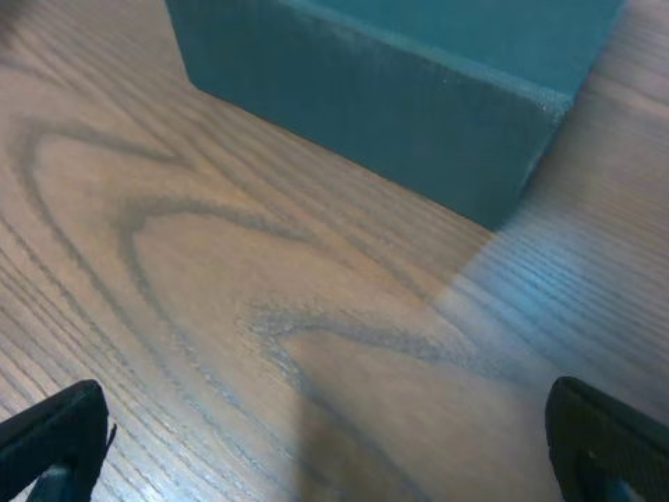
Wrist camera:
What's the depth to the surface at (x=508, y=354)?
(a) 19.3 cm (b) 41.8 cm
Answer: a
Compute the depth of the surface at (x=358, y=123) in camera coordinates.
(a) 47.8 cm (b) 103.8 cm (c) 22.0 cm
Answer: c
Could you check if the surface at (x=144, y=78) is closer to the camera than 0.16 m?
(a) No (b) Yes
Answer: a
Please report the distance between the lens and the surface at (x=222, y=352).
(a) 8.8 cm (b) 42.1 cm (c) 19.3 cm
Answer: c
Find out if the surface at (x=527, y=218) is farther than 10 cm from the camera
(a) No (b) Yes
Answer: b
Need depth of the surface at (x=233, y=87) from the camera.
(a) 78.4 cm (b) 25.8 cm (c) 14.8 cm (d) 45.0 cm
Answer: b
